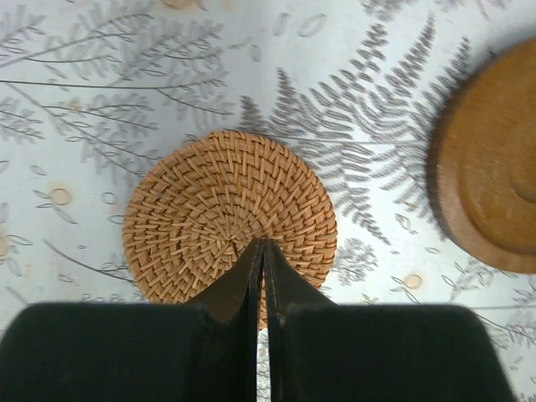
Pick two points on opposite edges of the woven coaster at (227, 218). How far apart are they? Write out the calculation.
Physical span ≈ 9.2 cm
Edges: (123, 224), (331, 203)
Span in pixels = √((331 - 123)² + (224 - 203)²) = 209 px
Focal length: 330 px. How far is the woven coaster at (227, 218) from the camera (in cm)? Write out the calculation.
Distance = focal length · physical span / span in pixels = 330 · 9.2 / 209 = 14.5 cm
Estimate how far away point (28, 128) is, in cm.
14.0
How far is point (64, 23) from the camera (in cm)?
13.0
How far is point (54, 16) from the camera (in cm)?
13.0
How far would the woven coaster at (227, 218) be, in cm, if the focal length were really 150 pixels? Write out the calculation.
Distance = focal length · physical span / span in pixels = 150 · 9.2 / 209 = 6.6 cm
